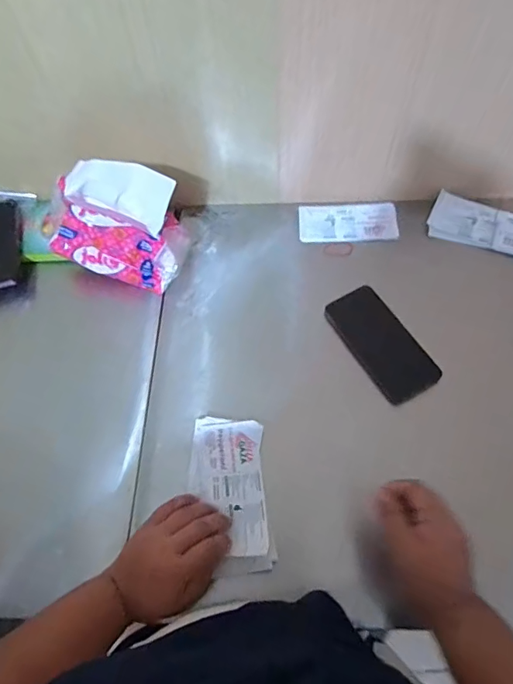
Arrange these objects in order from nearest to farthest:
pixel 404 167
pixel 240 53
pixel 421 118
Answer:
pixel 240 53 < pixel 421 118 < pixel 404 167

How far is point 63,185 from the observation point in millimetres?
639

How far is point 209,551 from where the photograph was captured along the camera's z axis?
18.26 inches

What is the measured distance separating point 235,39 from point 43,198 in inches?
15.75

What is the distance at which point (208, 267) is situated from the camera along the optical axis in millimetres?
703

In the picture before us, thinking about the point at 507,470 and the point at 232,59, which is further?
the point at 507,470

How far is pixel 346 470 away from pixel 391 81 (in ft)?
1.641

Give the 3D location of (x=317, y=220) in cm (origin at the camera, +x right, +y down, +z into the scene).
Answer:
(9.7, -19.4, 73.0)

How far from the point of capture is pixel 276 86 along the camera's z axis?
0.585 m

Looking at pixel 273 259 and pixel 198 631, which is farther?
pixel 273 259

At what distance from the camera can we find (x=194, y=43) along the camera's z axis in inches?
21.39

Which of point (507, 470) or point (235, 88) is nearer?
point (235, 88)

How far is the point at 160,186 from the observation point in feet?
1.943

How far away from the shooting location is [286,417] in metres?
0.645

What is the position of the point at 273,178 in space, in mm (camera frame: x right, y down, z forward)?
(27, -254, 709)

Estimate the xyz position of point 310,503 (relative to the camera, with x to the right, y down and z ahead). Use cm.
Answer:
(7.2, 21.8, 62.2)

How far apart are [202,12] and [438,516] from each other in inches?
22.91

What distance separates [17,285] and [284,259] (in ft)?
1.367

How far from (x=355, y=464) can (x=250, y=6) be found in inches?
22.39

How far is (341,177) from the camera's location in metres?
0.701

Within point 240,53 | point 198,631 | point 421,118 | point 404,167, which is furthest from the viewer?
point 404,167

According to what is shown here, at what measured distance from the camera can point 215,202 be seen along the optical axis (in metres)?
0.751

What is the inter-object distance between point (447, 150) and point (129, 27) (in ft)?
1.476
